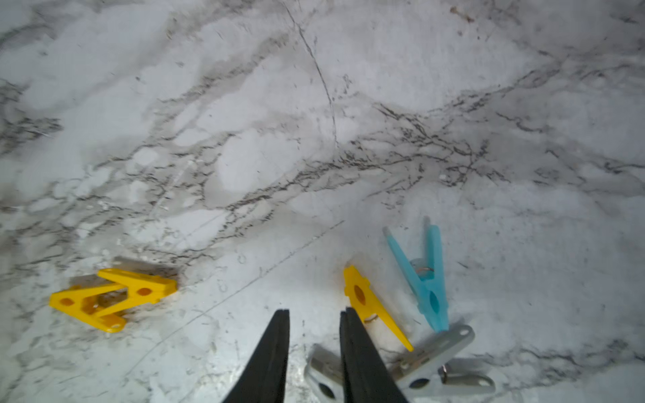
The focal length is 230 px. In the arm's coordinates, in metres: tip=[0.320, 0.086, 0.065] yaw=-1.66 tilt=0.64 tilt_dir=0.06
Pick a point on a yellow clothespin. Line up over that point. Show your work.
Yellow clothespin: at (370, 307)
Spot straight below the gripper: (324, 292)
Offset right in the picture ≈ 0.028 m
Offset up in the picture ≈ -0.003 m
Picture right, in the arm's axes = (cos(yaw), sin(yaw)) = (cos(-1.66), sin(-1.66)) = (-0.089, -0.996)
Picture up, in the arm's axes = (-sin(yaw), cos(yaw)) = (0.996, -0.089)
Move = offset right × picture right + offset up × picture up = 0.028 × (-0.089, -0.996) + (-0.003) × (0.996, -0.089) = (-0.005, -0.028) m
New position = tip + move = (0.320, 0.086) + (-0.005, -0.028) = (0.315, 0.058) m
Distance to move = √((-0.005)² + (-0.028)²) = 0.028 m
Lined up before moving (within 0.02 m)? 0.028 ≥ 0.02, so no
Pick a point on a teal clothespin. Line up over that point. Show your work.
Teal clothespin: at (427, 282)
Spot straight below the gripper: (324, 292)
Offset right in the picture ≈ 0.061 m
Offset up in the picture ≈ 0.011 m
Picture right, in the arm's axes = (cos(yaw), sin(yaw)) = (cos(-1.66), sin(-1.66)) = (-0.089, -0.996)
Picture up, in the arm's axes = (-sin(yaw), cos(yaw)) = (0.996, -0.089)
Move = offset right × picture right + offset up × picture up = 0.061 × (-0.089, -0.996) + 0.011 × (0.996, -0.089) = (0.006, -0.062) m
New position = tip + move = (0.320, 0.086) + (0.006, -0.062) = (0.326, 0.024) m
Distance to move = √(0.006² + (-0.062)²) = 0.062 m
Lined up before moving (within 0.02 m)? 0.062 ≥ 0.02, so no
